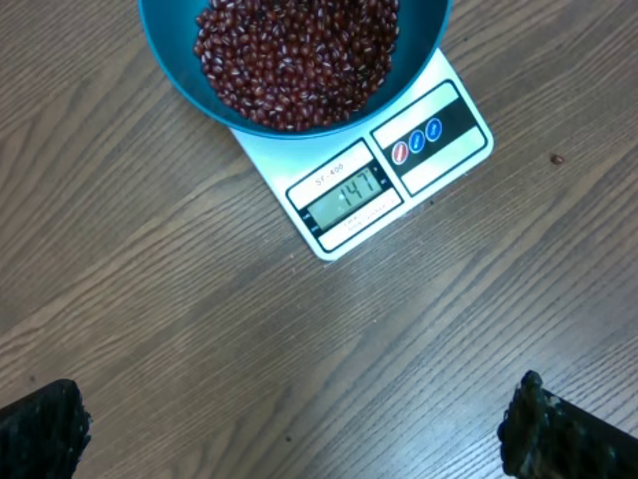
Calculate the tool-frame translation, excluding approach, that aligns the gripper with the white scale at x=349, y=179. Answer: right: 3.3 centimeters, then down: 2.4 centimeters
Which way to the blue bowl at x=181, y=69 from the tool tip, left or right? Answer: left
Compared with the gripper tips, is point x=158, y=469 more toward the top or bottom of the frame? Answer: bottom
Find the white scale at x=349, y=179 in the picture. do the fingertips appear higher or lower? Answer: lower
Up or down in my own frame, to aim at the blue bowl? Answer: up
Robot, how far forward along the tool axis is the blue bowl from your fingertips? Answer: ~21.0 centimeters
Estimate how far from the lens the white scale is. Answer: ~32.1 centimeters
